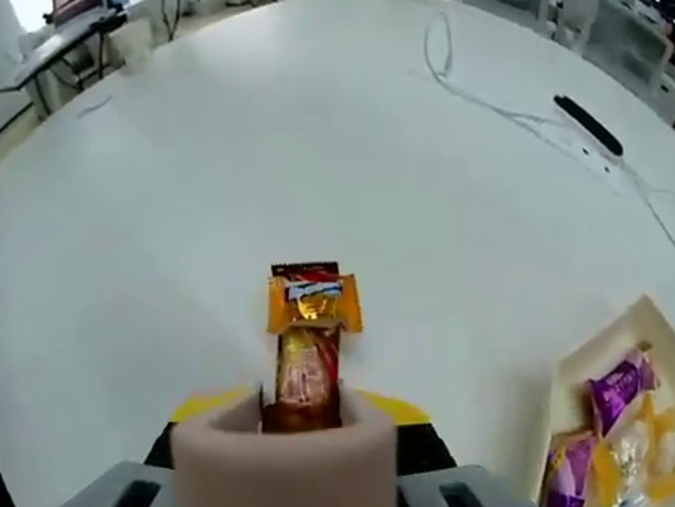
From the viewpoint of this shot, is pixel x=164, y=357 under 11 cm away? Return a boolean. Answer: false
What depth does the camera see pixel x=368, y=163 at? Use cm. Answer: 23.4
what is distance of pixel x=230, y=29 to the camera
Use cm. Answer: 45.1
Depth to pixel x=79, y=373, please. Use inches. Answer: 5.5
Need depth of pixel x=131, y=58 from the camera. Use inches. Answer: 14.1
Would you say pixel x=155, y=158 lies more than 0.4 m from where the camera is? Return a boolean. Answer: false
